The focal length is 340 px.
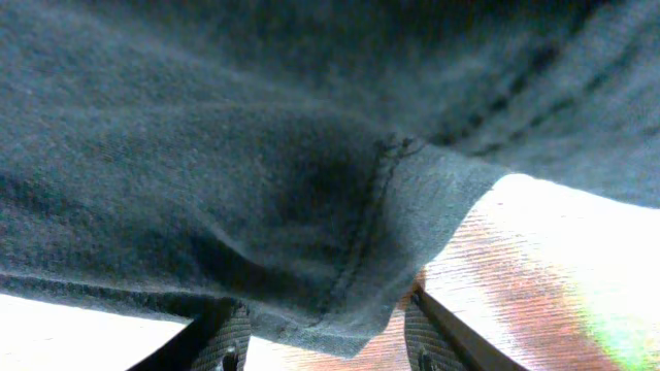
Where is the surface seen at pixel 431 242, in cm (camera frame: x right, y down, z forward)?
(2.5, 1.4, 8.1)

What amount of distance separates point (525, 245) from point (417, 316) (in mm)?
32

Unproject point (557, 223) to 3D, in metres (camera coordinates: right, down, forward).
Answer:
(0.055, 0.009, 0.079)

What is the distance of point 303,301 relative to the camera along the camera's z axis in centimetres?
8.6

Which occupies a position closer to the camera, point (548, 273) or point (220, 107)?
point (220, 107)

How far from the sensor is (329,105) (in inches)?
2.44

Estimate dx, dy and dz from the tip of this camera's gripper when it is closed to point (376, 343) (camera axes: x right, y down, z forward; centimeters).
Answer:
(1.6, 1.6, 1.2)

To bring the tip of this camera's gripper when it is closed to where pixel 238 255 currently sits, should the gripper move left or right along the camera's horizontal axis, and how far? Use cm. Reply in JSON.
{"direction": "left", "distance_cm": 2.1}

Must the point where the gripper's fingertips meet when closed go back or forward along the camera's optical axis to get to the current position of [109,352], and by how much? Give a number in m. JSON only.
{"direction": "forward", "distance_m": 0.018}

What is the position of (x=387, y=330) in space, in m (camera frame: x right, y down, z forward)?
(0.019, 0.045, 0.103)

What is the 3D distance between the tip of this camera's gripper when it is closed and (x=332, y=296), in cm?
1.1

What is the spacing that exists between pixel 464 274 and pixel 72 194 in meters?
0.095

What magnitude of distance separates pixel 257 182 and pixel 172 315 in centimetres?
4.9

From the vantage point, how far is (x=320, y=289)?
0.278 feet

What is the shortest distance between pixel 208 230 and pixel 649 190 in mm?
99

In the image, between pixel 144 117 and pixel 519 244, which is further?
pixel 519 244

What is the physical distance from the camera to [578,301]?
0.310 ft

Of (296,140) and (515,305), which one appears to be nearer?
(296,140)

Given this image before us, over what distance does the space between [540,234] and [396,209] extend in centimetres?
3.8

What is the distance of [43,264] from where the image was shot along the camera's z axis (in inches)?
3.00

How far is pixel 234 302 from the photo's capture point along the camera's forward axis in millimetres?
83

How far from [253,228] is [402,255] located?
3.6 cm

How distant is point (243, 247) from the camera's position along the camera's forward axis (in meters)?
0.079

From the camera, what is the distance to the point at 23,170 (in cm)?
6.7

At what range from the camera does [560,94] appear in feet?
0.206
